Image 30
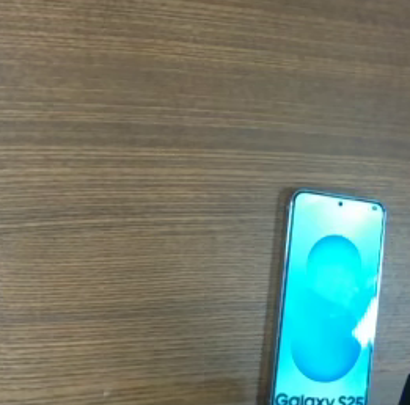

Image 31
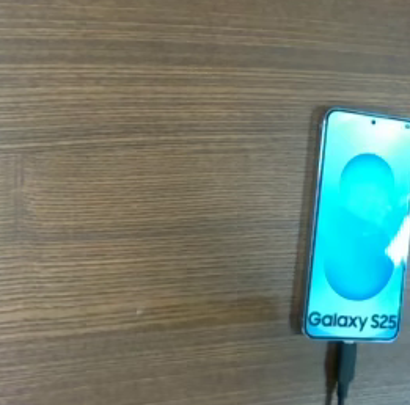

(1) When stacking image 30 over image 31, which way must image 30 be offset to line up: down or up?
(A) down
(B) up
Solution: (B)
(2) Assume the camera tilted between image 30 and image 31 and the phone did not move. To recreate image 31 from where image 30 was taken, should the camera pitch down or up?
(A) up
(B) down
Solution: (B)
